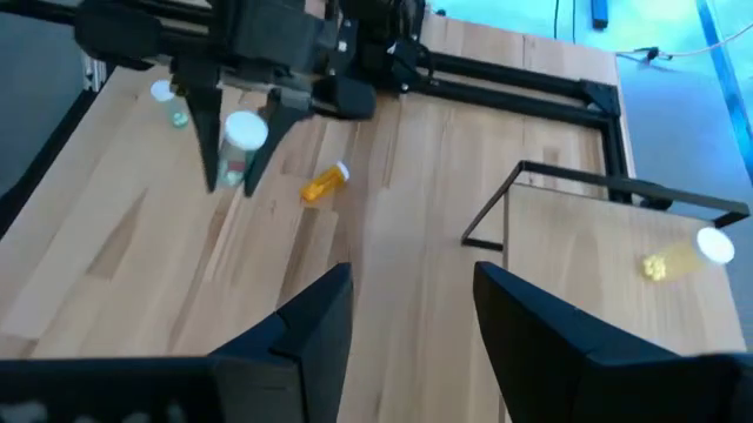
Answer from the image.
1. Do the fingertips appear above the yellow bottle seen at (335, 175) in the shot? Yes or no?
no
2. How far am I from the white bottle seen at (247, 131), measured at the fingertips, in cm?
17.6 cm
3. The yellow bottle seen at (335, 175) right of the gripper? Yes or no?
no
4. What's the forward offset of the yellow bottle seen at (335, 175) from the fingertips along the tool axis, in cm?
36.6 cm
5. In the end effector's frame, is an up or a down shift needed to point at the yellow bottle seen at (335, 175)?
down
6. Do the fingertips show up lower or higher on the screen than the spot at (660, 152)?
lower
